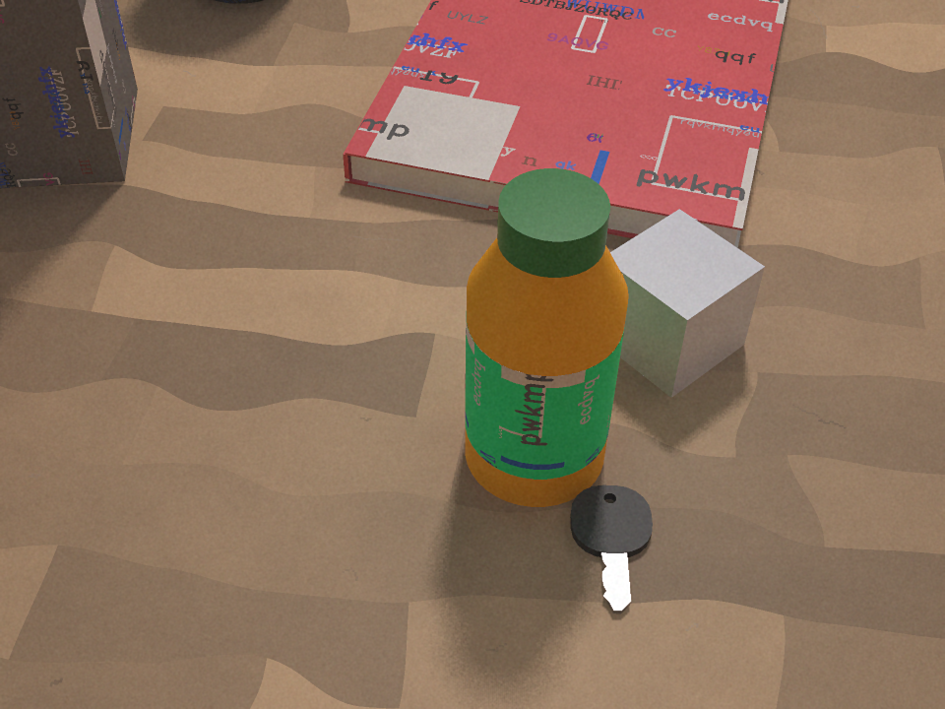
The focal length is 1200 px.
Which sits further from the lens, the cube at (x=684, y=300) or the bottle at (x=543, y=341)? Answer: The cube.
Check if the surface at (x=739, y=643) is closer to camera than the surface at (x=68, y=82). Answer: Yep.
How far into the scene is the key at (x=612, y=535), counting from the camera? Measure in cm. Answer: 37cm.
